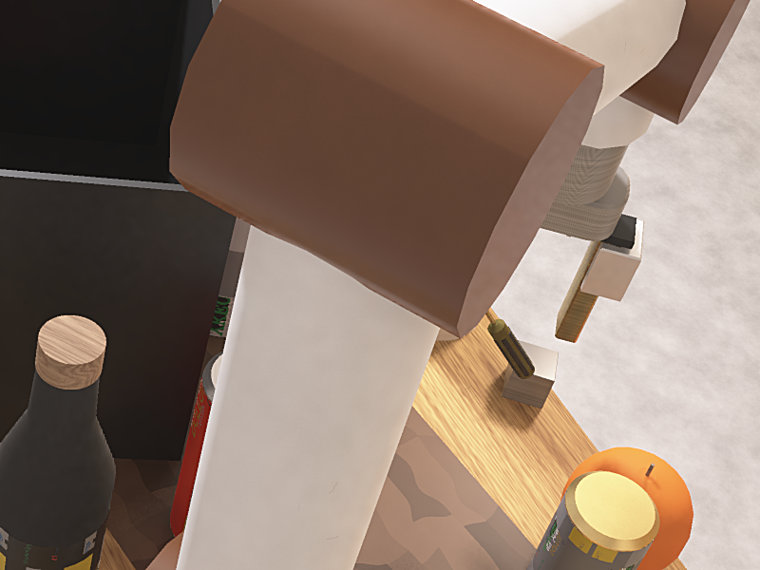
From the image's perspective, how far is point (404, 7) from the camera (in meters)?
0.437

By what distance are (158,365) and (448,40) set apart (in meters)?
0.498

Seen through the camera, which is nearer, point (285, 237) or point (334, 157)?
point (334, 157)

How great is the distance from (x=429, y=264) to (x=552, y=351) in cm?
64.3

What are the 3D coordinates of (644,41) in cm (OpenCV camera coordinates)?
(10.6, -9.7, 62.1)

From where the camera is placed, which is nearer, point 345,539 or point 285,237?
point 285,237

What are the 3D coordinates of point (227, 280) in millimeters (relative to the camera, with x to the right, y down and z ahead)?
(-98, -3, 996)

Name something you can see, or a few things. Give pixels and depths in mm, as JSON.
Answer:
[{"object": "bottle", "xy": [58, 458], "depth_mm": 725}, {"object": "cube", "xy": [538, 383], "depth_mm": 1045}]

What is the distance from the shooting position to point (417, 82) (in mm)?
424

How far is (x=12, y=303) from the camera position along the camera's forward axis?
2.760 ft

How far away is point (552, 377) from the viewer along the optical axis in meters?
1.043

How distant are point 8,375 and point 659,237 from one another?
1570 millimetres

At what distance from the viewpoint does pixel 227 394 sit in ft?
1.758

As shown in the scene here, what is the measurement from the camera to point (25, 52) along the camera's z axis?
42.61 inches

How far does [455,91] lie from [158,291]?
1.486 feet

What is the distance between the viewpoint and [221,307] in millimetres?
1013

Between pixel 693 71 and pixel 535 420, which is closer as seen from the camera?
pixel 693 71

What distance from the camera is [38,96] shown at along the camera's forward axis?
43.72 inches
